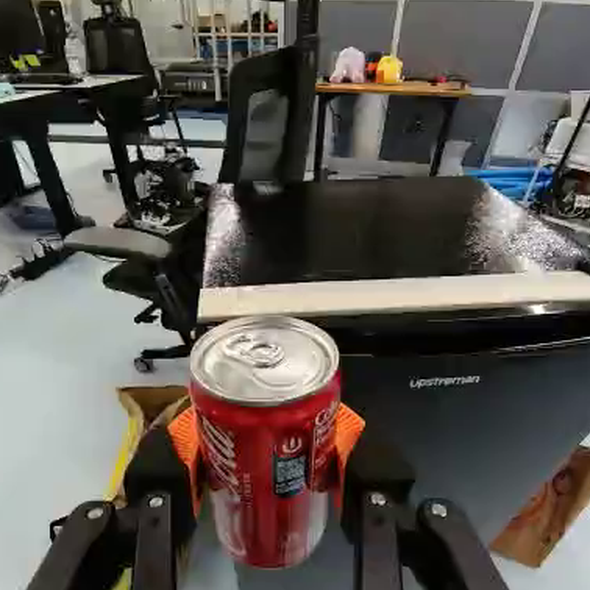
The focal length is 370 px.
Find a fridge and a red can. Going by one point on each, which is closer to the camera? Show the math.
Fridge: at (442, 450), depth ≈ 46.0 cm
Red can: at (264, 504), depth ≈ 15.0 cm
Comparison: 15.0 < 46.0
Closer: red can
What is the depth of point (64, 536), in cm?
11.5
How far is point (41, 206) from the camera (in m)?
2.942
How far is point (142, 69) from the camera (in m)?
2.391
